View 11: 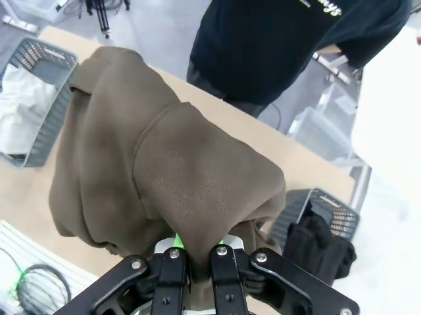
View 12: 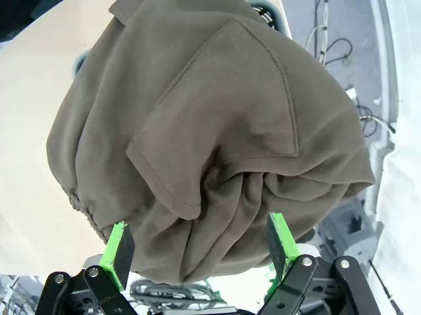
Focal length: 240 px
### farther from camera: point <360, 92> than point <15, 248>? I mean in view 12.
Yes

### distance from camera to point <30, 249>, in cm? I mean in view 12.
53.6 cm

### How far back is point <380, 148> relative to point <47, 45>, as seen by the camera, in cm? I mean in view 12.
105.4 cm

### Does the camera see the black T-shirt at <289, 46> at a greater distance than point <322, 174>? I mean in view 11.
No

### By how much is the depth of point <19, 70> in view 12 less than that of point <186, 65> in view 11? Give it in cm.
124.2 cm

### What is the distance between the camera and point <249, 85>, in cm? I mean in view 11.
69.8 cm

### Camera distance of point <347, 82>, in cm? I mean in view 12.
119.9 cm

